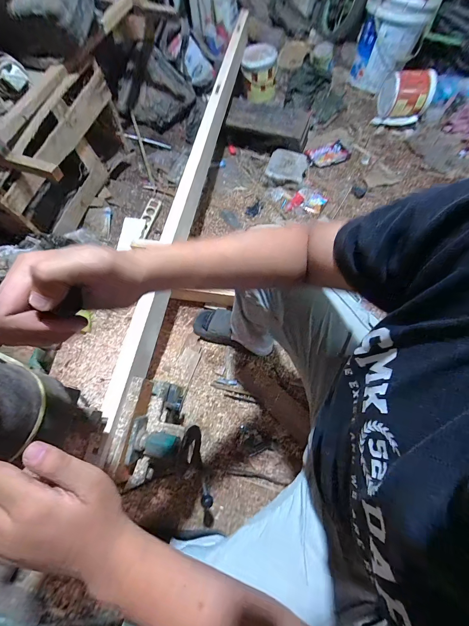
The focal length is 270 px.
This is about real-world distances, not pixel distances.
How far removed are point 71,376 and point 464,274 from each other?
97.5cm

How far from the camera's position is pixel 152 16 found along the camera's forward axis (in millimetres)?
1147

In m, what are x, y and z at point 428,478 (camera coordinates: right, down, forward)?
(0.124, 0.106, 0.174)

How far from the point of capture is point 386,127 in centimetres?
143.9

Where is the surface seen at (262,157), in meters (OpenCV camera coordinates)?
(0.140, -0.772, 1.352)

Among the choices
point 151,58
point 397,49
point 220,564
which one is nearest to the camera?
point 220,564

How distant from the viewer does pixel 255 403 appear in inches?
35.38

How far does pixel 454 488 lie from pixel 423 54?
231.1 centimetres

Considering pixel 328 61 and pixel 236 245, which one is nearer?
pixel 236 245

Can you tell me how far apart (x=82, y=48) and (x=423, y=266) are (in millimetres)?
1195

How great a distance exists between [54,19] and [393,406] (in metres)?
1.255

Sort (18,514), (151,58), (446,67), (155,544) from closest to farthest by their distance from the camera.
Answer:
(18,514) < (155,544) < (151,58) < (446,67)

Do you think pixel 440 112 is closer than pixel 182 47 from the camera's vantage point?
No

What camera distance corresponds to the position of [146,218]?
1.191 meters

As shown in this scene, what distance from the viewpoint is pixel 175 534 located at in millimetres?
797

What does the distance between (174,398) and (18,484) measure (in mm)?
600

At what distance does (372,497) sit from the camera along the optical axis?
0.720ft

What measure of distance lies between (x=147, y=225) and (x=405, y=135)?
4.588ft

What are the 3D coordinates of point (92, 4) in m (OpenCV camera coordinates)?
(-0.450, -0.974, 0.861)

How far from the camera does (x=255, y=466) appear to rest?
0.823 m

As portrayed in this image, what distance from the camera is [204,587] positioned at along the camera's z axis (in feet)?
0.866

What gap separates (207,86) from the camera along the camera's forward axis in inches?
58.64

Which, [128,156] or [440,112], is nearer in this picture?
[128,156]
